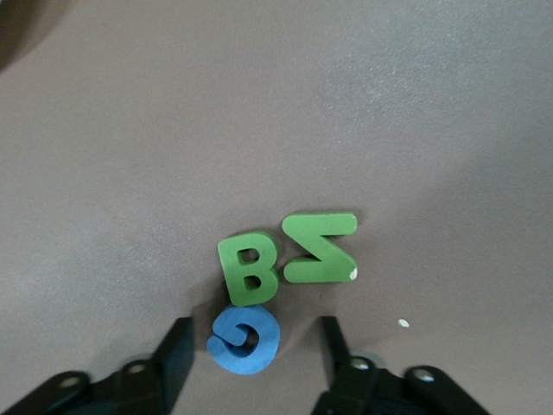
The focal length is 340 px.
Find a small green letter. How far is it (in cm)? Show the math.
Location: (252, 278)
Edge pixels: (244, 234), (260, 303)
Apparent span = √((260 - 244)² + (303 - 234)²) = 71 px
Actual span ≈ 3.1 cm
Depth = focal length × actual span / apparent span = 340 × 3.1 / 71 = 14.8 cm
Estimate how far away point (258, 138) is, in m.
0.148
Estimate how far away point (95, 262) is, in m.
0.159
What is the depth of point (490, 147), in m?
0.141
